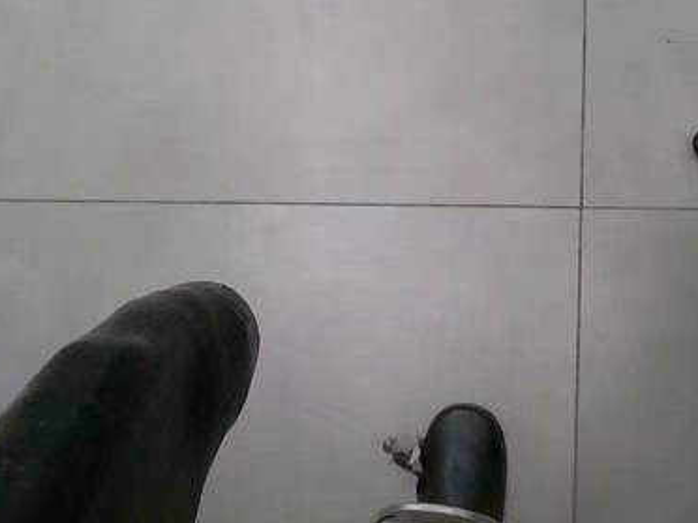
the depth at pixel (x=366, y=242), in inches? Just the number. 25.8
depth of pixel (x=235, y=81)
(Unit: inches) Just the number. 26.9
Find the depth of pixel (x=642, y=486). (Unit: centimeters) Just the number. 59.5
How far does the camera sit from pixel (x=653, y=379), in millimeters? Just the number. 599
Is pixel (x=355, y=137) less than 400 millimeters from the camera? No
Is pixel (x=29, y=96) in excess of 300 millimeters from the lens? Yes
